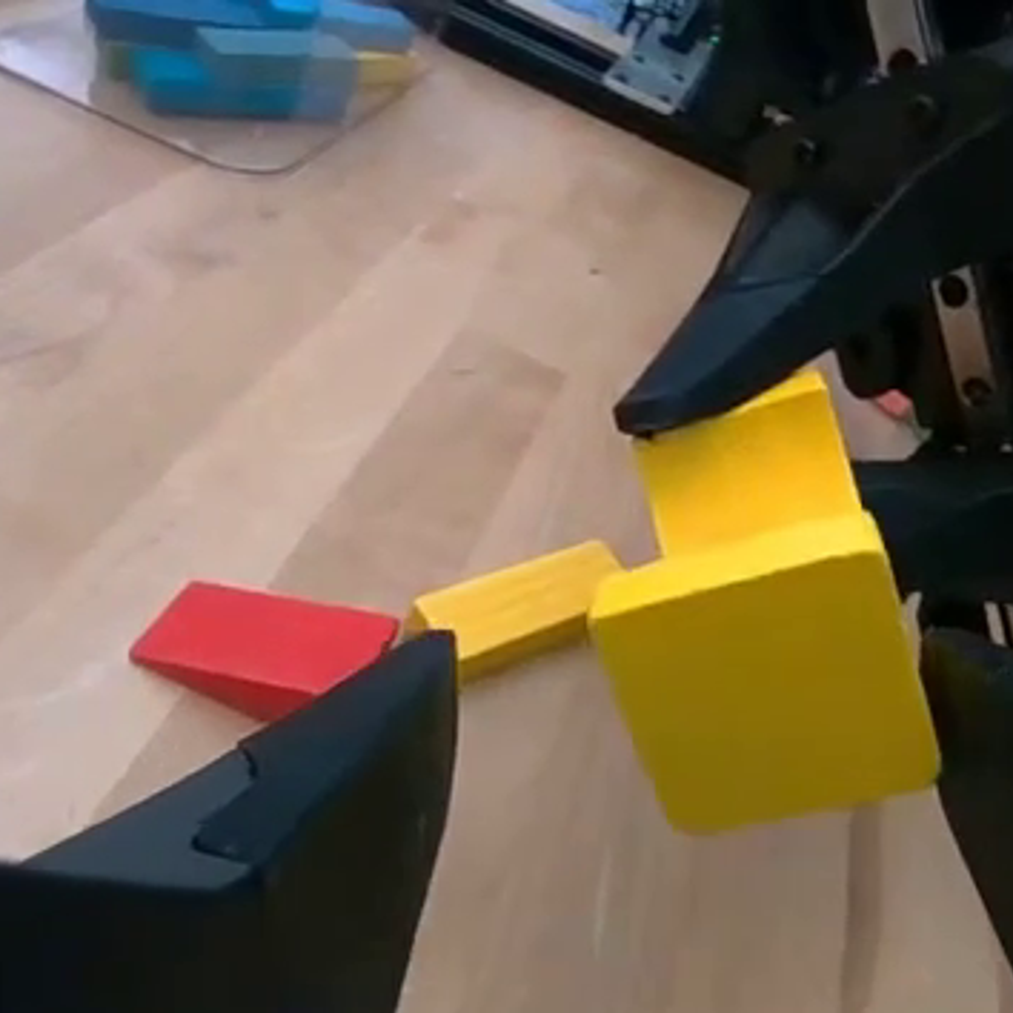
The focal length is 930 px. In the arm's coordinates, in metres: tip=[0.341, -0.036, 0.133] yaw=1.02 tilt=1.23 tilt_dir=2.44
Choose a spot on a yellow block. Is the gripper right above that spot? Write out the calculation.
Yellow block: pixel (748, 630)
Spot straight below the gripper: (680, 687)
Error right in the image ~ -0.002 m
Error up in the image ~ -0.007 m (measured in the arm's xy plane; from this camera angle, the point appears above the landing spot)
Image right, in the arm's axes = (cos(yaw), sin(yaw)) = (cos(1.02), sin(1.02)) = (0.523, 0.852)
Image up, in the arm's axes = (-sin(yaw), cos(yaw)) = (-0.852, 0.523)
Move = error right * image right + error up * image up = -0.002 * (0.523, 0.852) + (-0.007) * (-0.852, 0.523) = (0.005, -0.005) m
Goal = tip + move = (0.341, -0.036) + (0.005, -0.005) = (0.346, -0.041) m
Distance to move = sqrt(0.005**2 + (-0.005)**2) = 0.007 m
Lined up (within 0.02 m)? 0.007 < 0.02, so yes
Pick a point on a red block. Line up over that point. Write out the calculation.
Red block: pixel (247, 645)
Spot straight below the gripper: (680, 687)
Error right in the image ~ -0.058 m
Error up in the image ~ 0.089 m
Image right, in the arm's axes = (cos(yaw), sin(yaw)) = (cos(1.02), sin(1.02)) = (0.523, 0.852)
Image up, in the arm's axes = (-sin(yaw), cos(yaw)) = (-0.852, 0.523)
Move = error right * image right + error up * image up = -0.058 * (0.523, 0.852) + 0.089 * (-0.852, 0.523) = (-0.106, -0.003) m
Goal = tip + move = (0.341, -0.036) + (-0.106, -0.003) = (0.235, -0.039) m
Distance to move = sqrt((-0.106)**2 + (-0.003)**2) = 0.106 m
Lined up before moving (within 0.02 m)? 0.106 >= 0.02, so no
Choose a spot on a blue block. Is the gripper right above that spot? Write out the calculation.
Blue block: pixel (181, 90)
Spot straight below the gripper: (680, 687)
Error right in the image ~ -0.168 m
Error up in the image ~ 0.373 m
Image right, in the arm's axes = (cos(yaw), sin(yaw)) = (cos(1.02), sin(1.02)) = (0.523, 0.852)
Image up, in the arm's axes = (-sin(yaw), cos(yaw)) = (-0.852, 0.523)
Move = error right * image right + error up * image up = -0.168 * (0.523, 0.852) + 0.373 * (-0.852, 0.523) = (-0.406, 0.052) m
Goal = tip + move = (0.341, -0.036) + (-0.406, 0.052) = (-0.065, 0.016) m
Distance to move = sqrt((-0.406)**2 + 0.052**2) = 0.409 m
Lined up (within 0.02 m)? 0.409 >= 0.02, so no
